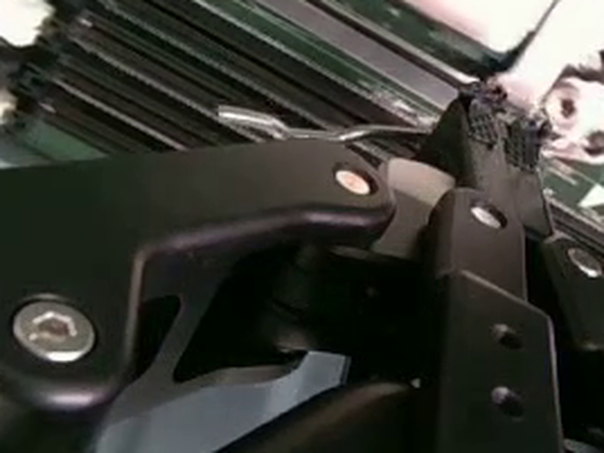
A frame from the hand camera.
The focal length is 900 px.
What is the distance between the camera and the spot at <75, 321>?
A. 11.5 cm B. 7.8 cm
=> B. 7.8 cm
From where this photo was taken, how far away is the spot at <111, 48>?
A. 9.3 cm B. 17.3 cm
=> B. 17.3 cm
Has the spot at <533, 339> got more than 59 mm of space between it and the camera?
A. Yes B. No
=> A. Yes
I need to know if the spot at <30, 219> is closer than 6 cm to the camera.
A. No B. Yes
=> A. No
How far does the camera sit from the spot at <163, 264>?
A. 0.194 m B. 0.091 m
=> B. 0.091 m
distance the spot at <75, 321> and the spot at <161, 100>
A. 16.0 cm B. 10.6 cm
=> B. 10.6 cm
